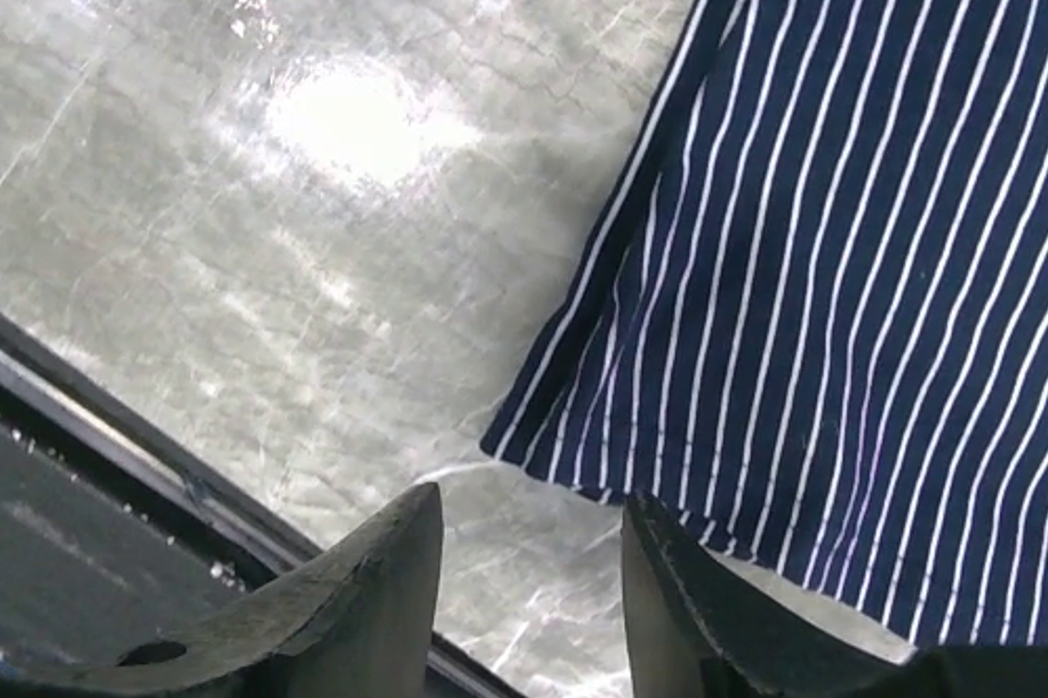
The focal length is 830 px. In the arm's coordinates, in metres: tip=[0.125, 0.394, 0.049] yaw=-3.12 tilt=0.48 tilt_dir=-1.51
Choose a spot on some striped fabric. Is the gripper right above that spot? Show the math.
Striped fabric: pixel (883, 321)
Spot straight below the gripper: (537, 432)
Gap right in the picture ≈ 0.072 m
Gap up in the picture ≈ 0.024 m
Picture right, in the arm's axes = (cos(yaw), sin(yaw)) = (cos(-3.12), sin(-3.12)) = (-1.000, -0.022)
Picture up, in the arm's axes = (-sin(yaw), cos(yaw)) = (0.022, -1.000)
Move = gap right × picture right + gap up × picture up = 0.072 × (-1.000, -0.022) + 0.024 × (0.022, -1.000) = (-0.071, -0.026) m
Goal = tip + move = (0.125, 0.394) + (-0.071, -0.026) = (0.054, 0.368) m
Length of the move = √((-0.071)² + (-0.026)²) = 0.076 m
Lined up (within 0.02 m)? 0.076 ≥ 0.02, so no
